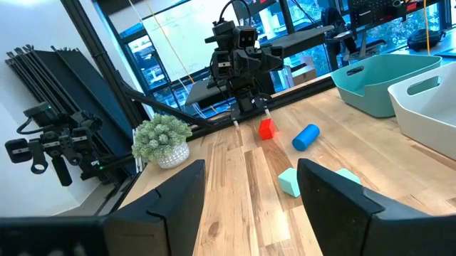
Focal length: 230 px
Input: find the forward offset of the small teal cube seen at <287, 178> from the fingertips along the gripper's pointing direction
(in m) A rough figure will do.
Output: Approximately 0.21 m.
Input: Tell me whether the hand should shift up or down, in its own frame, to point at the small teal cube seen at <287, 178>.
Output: Down.
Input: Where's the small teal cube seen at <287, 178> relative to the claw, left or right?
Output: Right.
